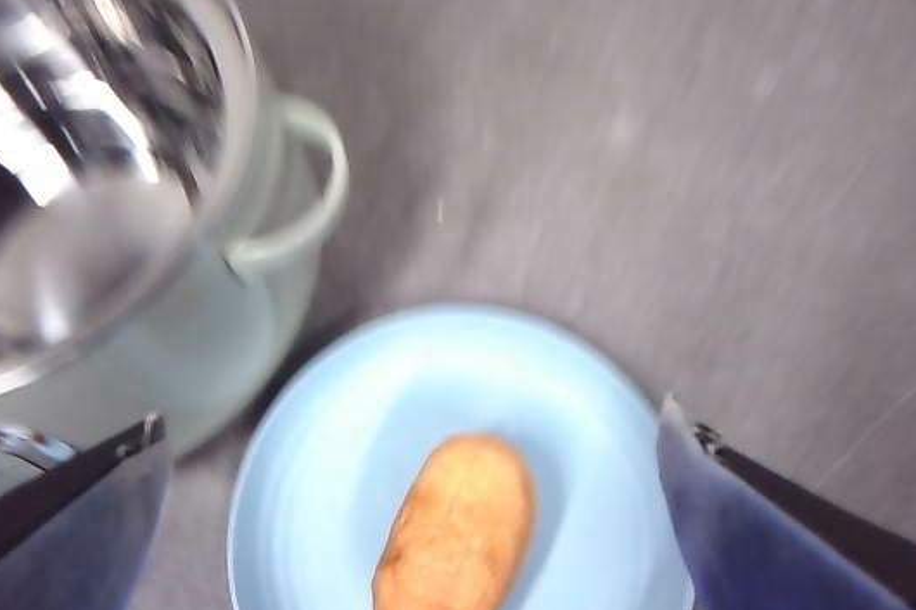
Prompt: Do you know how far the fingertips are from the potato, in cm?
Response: About 18.0 centimeters.

